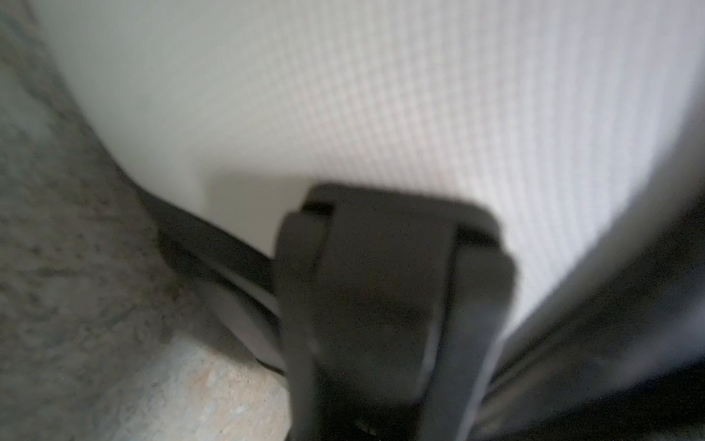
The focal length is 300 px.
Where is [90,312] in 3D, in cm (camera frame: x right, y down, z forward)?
(-5.9, 1.9, 6.5)

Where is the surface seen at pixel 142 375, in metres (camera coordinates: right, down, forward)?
(-0.058, 0.040, 0.080)

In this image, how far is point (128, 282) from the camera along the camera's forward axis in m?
0.073

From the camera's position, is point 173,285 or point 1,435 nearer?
point 1,435

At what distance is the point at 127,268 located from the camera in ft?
0.237

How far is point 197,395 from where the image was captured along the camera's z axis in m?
0.103

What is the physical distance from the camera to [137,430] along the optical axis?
8.0 centimetres

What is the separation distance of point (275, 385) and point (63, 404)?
0.118m

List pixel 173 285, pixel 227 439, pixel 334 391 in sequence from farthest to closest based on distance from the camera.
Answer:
pixel 227 439 > pixel 173 285 > pixel 334 391

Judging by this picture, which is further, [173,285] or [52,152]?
[173,285]

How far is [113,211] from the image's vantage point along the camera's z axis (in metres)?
0.068

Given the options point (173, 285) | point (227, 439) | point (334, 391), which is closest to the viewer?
point (334, 391)

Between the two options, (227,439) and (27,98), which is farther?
(227,439)

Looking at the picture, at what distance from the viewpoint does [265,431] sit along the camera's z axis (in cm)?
16.1

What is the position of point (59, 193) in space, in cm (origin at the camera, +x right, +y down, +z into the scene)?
(-5.8, -0.5, 5.7)

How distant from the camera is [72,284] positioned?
0.199 feet

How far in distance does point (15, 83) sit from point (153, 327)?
0.059 m

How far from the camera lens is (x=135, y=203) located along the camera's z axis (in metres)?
0.072

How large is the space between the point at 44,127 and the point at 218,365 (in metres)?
0.090

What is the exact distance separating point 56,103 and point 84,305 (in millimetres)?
39

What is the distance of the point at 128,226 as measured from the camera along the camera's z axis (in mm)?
71

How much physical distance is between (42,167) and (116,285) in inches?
1.14

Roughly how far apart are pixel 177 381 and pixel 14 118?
0.078 meters
